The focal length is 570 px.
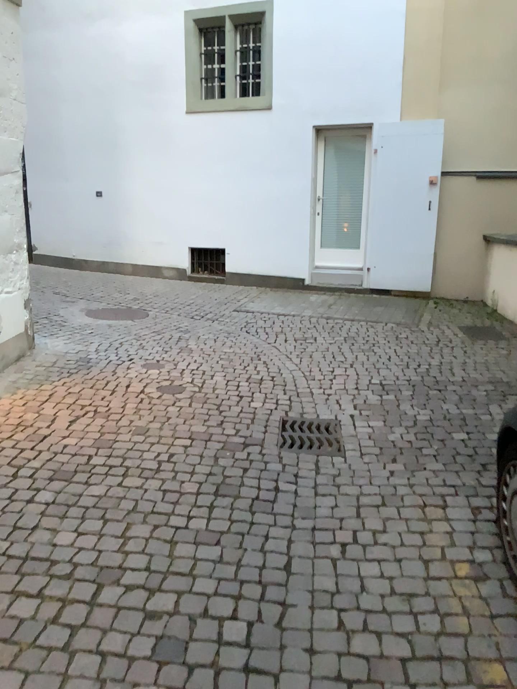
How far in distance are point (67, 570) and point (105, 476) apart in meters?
0.76

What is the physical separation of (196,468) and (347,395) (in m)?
1.55

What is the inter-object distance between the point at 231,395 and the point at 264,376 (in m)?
0.49

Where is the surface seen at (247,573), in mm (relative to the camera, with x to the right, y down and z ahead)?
(-37, 900, 2180)

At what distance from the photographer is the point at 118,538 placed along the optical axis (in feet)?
7.73

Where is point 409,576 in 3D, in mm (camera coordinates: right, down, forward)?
(572, 900, 2156)

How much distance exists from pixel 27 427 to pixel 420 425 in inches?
95.3

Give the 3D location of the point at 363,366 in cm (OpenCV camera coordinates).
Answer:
(89, 25, 482)

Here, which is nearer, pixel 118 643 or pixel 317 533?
pixel 118 643

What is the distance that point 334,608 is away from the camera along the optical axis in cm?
200

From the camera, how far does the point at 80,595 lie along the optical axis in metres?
2.00

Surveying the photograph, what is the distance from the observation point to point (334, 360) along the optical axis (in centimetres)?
496

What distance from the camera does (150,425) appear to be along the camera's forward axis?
3.55m

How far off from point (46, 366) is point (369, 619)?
335 centimetres

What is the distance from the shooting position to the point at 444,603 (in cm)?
201

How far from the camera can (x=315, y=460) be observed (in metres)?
3.19

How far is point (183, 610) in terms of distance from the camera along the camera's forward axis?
1960 mm

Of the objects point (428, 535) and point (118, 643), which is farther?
point (428, 535)

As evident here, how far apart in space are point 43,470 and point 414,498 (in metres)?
1.84

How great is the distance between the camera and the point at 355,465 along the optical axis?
123 inches
